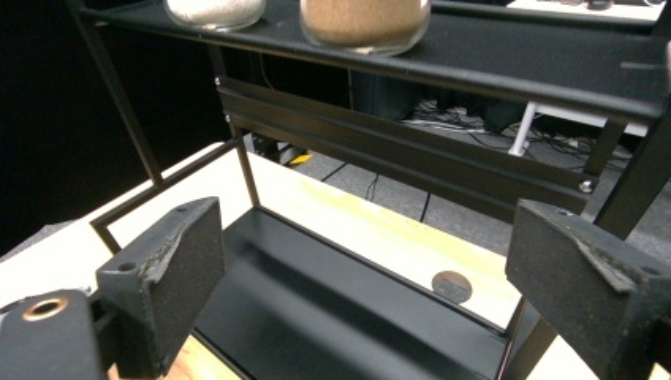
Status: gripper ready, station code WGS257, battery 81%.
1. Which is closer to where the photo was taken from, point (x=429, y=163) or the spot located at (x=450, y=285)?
point (x=429, y=163)
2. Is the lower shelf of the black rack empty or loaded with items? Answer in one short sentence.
The lower shelf is empty.
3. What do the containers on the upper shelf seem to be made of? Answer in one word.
Glass
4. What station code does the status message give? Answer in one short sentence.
The station code is WGS257.
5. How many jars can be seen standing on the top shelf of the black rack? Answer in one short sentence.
There are two jars on the top shelf.
